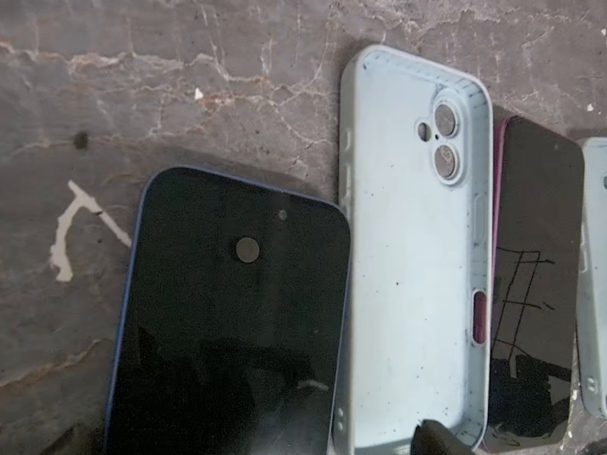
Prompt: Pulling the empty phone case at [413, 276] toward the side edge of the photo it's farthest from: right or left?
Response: Left.

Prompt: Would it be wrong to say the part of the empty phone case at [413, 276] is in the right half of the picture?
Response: No.

